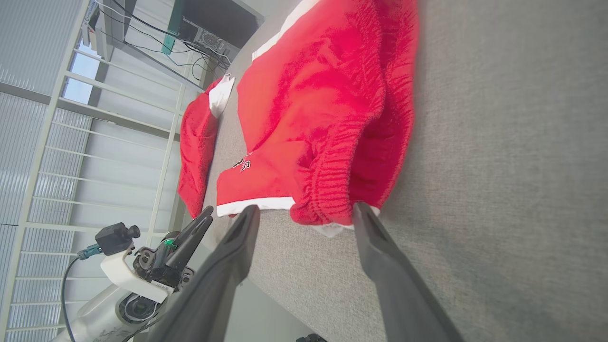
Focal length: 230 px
> depth of the spot at (x=553, y=90)
0.096 meters
> depth of the spot at (x=345, y=285)
0.180 meters
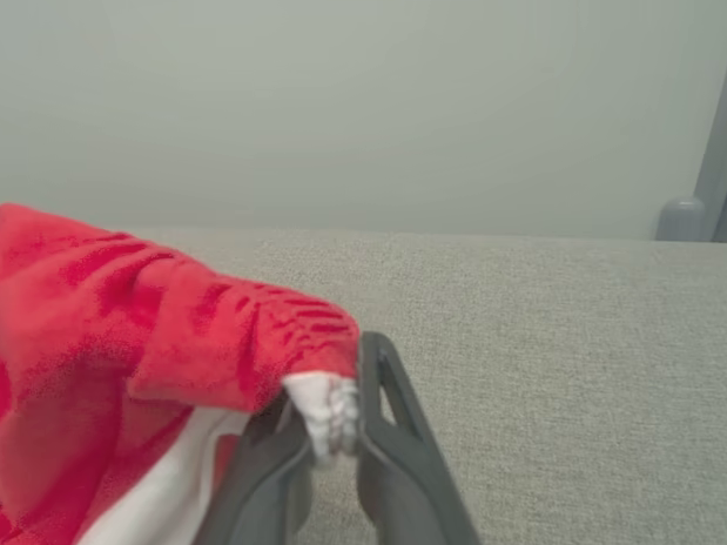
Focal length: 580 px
> depth of the spot at (x=523, y=35)
0.537 meters
> depth of the spot at (x=632, y=53)
0.531 meters
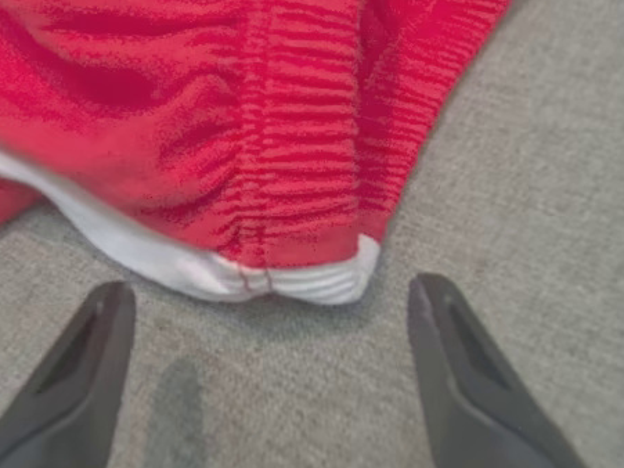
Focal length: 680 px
> depth of the spot at (x=2, y=87)
0.132 meters
> depth of the spot at (x=210, y=391)
0.124 meters
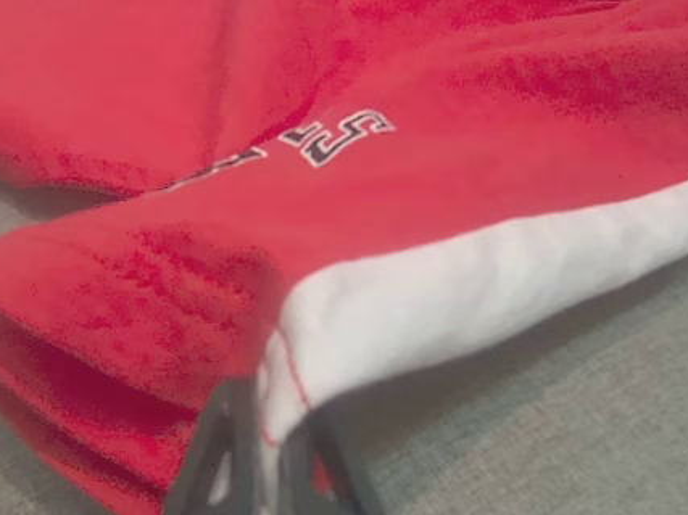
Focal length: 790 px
> depth of the spot at (x=60, y=499)
0.140 meters
> depth of the spot at (x=113, y=399)
0.132 meters
